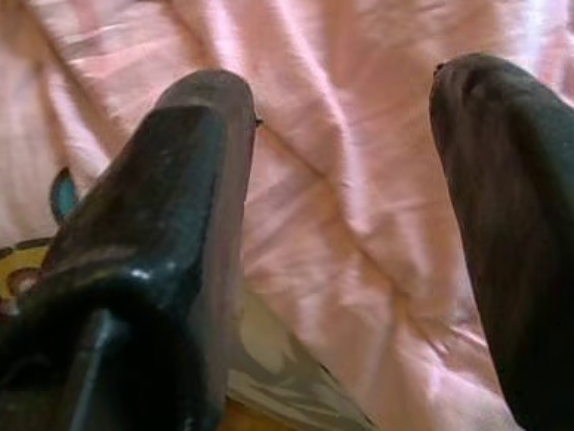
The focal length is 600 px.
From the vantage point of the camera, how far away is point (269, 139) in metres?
0.26

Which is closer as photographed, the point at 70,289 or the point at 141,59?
the point at 70,289

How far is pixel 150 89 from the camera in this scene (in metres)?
0.26

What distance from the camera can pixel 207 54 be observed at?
0.26 metres

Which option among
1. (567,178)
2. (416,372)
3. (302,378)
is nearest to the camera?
(567,178)

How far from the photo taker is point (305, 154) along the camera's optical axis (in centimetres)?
25.7

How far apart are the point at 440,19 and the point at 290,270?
0.417 feet

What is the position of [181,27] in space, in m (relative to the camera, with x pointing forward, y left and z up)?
(0.266, 0.048, 0.085)

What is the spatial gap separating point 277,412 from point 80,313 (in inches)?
12.20

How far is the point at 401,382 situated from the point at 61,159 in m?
0.17

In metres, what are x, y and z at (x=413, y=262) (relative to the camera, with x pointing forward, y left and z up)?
(0.245, -0.053, -0.020)

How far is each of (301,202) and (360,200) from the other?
2.6cm

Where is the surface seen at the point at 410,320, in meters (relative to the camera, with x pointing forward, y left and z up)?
(0.249, -0.052, -0.044)

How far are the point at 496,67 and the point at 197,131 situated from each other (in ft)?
0.14

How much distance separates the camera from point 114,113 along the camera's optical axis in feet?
0.85

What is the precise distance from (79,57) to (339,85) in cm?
11.4

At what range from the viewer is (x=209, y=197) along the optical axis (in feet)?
0.23

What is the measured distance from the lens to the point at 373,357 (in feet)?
0.84

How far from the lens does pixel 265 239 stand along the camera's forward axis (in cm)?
26.6

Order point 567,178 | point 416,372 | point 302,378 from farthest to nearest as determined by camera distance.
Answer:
point 302,378
point 416,372
point 567,178

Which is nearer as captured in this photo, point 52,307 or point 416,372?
point 52,307

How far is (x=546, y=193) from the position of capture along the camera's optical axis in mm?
62
